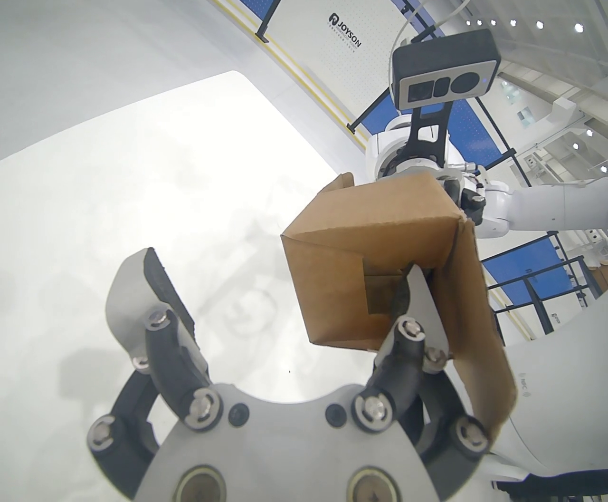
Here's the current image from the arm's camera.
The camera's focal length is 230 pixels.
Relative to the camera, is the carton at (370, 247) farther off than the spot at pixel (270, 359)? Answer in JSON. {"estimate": false}
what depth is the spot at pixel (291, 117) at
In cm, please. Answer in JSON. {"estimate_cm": 200}
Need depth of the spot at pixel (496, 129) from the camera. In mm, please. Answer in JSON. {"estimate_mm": 2276}
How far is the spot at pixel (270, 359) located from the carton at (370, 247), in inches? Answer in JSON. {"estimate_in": 10}
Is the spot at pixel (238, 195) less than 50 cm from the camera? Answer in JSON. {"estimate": true}
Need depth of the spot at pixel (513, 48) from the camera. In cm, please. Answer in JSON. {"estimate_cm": 325}
